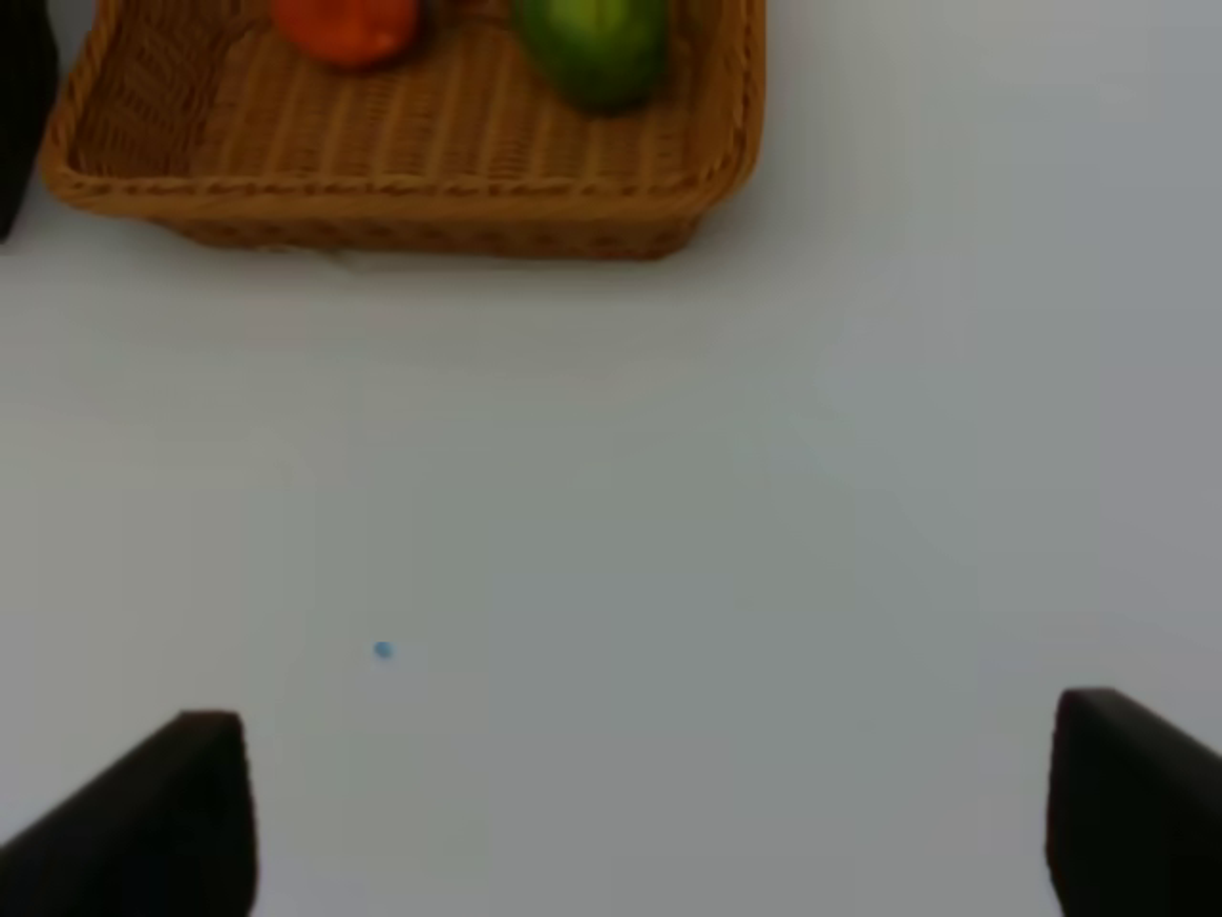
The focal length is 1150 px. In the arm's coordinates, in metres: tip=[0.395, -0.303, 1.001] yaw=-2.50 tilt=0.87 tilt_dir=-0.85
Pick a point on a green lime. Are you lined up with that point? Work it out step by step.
Green lime: pixel (600, 48)
Spot straight below the gripper: below the picture
Error right in the picture ≈ -0.028 m
Error up in the picture ≈ 0.360 m
Picture right, in the arm's axes = (cos(yaw), sin(yaw)) = (cos(-2.50), sin(-2.50)) = (-0.801, -0.598)
Picture up, in the arm's axes = (-sin(yaw), cos(yaw)) = (0.598, -0.801)
Move = error right × picture right + error up × picture up = -0.028 × (-0.801, -0.598) + 0.360 × (0.598, -0.801) = (0.238, -0.272) m
Goal = tip + move = (0.395, -0.303) + (0.238, -0.272) = (0.633, -0.575) m
Length of the move = √(0.238² + (-0.272)²) = 0.361 m
Lined up (within 0.02 m)? 0.361 ≥ 0.02, so no
